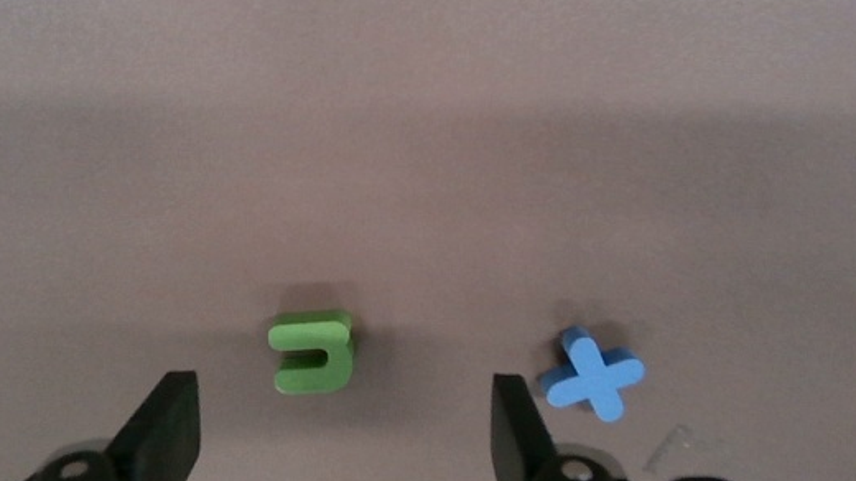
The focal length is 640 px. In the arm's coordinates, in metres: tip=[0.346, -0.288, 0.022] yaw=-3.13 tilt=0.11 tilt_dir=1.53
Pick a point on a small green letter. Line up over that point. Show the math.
Small green letter: pixel (315, 338)
Where the gripper would land: (349, 373)
Offset right in the image ≈ -0.010 m
Offset up in the image ≈ 0.012 m
Image right, in the arm's axes = (cos(yaw), sin(yaw)) = (cos(-3.13), sin(-3.13)) = (-1.000, -0.012)
Image up, in the arm's axes = (-sin(yaw), cos(yaw)) = (0.012, -1.000)
Move = offset right * image right + offset up * image up = -0.010 * (-1.000, -0.012) + 0.012 * (0.012, -1.000) = (0.010, -0.012) m
New position = tip + move = (0.346, -0.288) + (0.010, -0.012) = (0.356, -0.300) m
Distance to move = sqrt(0.010^2 + (-0.012)^2) = 0.016 m
Already lined up (within 0.02 m)? 0.016 < 0.02, so yes
